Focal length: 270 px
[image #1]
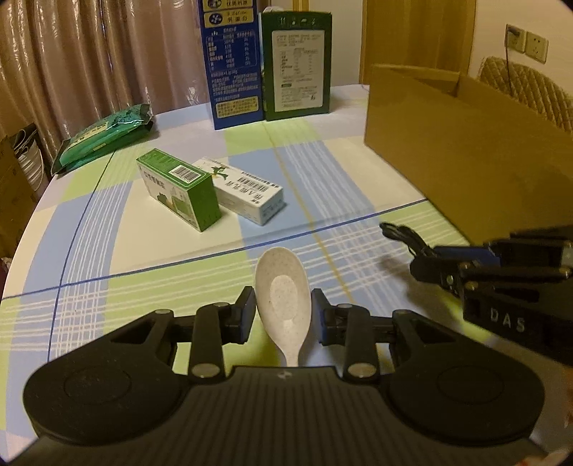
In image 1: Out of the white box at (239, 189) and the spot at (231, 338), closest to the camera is the spot at (231, 338).
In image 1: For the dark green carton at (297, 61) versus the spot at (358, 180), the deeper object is the dark green carton at (297, 61).
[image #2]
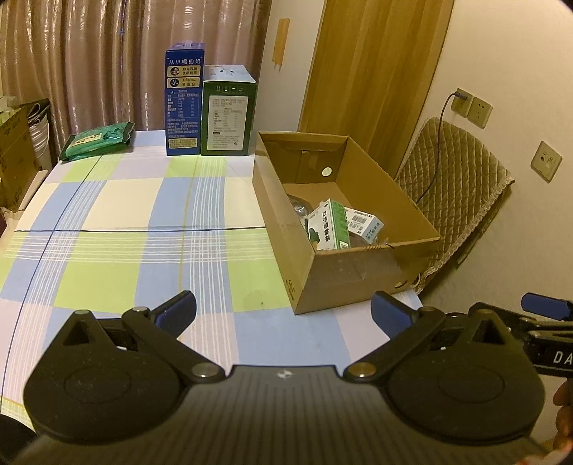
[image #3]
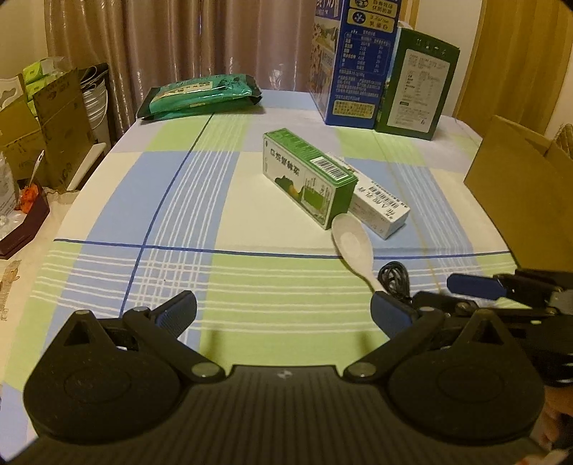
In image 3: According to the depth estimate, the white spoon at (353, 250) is 252 mm from the camera.
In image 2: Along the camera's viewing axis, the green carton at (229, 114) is 601 mm out.
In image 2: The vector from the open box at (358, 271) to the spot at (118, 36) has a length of 1630 mm.
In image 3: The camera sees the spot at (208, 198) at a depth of 286 mm.
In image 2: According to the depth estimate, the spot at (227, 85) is 547 mm from the camera.
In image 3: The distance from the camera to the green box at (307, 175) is 252 mm.
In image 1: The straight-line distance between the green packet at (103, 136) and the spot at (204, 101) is 1001 mm.
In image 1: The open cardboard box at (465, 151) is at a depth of 213 mm.
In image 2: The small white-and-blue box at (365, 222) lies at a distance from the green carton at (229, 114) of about 422 mm.
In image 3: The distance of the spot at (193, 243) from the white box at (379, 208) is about 186 mm.
